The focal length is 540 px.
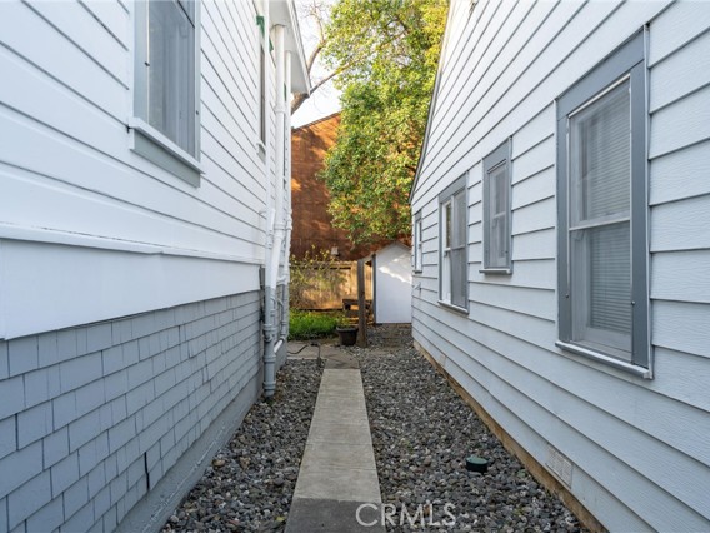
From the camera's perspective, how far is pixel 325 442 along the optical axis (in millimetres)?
4572

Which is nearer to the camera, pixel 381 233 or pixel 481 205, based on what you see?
pixel 481 205

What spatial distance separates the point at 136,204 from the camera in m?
2.57

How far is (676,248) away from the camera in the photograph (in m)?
2.19

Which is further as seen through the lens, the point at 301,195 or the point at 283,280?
the point at 301,195

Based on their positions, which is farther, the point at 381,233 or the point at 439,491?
the point at 381,233

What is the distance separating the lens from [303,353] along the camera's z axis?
9.72 m

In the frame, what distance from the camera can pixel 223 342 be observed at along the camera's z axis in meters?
4.41

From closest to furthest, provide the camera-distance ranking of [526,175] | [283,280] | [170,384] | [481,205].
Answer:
[170,384]
[526,175]
[481,205]
[283,280]

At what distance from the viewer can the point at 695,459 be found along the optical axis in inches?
81.5

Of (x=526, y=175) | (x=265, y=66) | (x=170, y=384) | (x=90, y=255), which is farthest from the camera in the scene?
(x=265, y=66)

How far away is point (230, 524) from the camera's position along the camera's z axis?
3.14 m

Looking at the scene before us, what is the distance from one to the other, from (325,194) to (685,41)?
15771 mm

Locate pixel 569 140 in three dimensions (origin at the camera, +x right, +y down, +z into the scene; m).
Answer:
(1.27, -0.75, 3.21)

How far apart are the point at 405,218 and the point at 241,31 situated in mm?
10175

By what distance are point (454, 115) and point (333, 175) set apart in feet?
30.2

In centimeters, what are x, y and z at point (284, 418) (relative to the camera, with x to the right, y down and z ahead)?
(-72, 154, 545)

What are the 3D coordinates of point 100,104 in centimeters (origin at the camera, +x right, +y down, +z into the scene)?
(-105, -67, 222)

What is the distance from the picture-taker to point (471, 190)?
5.61 metres

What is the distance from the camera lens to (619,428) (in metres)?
2.62

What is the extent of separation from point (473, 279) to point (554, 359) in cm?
215

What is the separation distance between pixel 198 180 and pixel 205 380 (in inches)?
56.3

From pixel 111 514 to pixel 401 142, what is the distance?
42.5 ft
